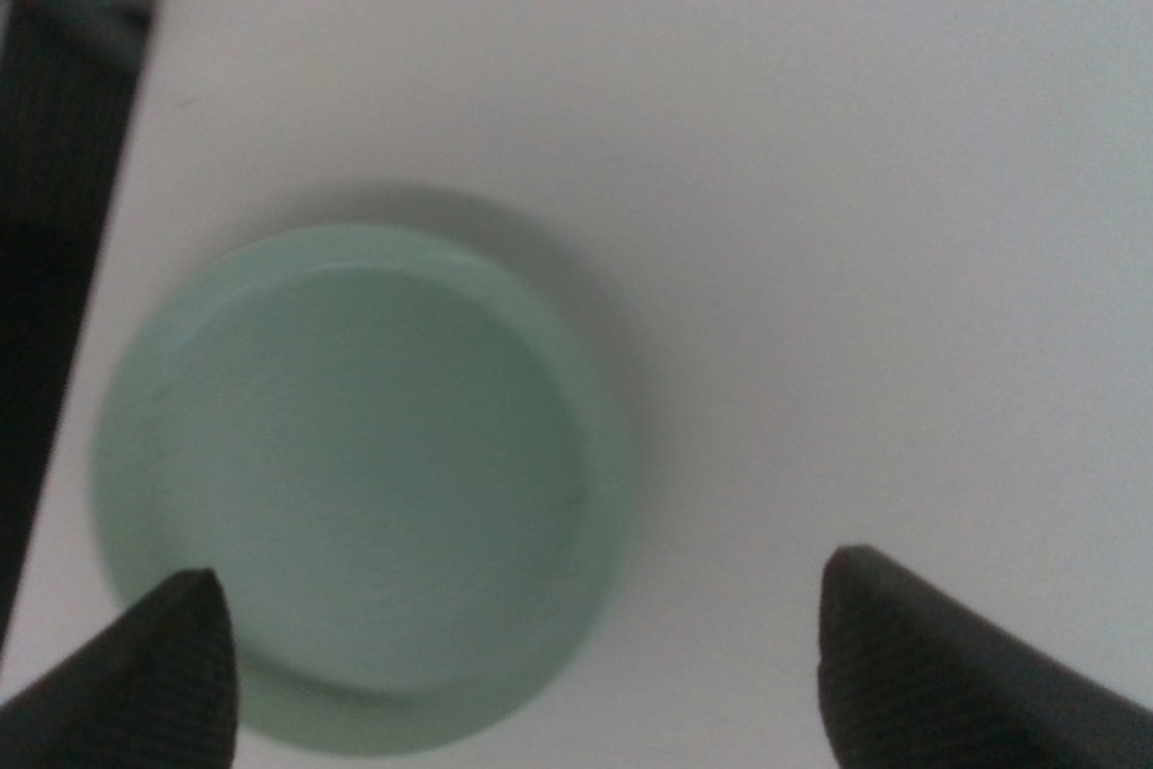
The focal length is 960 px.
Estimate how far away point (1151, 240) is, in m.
0.349
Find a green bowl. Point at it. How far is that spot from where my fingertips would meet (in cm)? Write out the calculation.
Where the fingertips would meet: pixel (542, 621), depth ≈ 11.9 cm
Green bowl: pixel (361, 447), depth ≈ 34.7 cm
Forward = object depth − fingertip depth = 34.7 − 11.9 = 22.8 cm
Right of the fingertips ≈ -5.8 cm
Down from the fingertips ≈ -0.8 cm
Distance = √(forward² + right² + down²) = √(22.8² + (-5.8)² + (-0.8)²) = 23.5 cm
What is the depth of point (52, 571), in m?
0.352
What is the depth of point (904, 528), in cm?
34.4
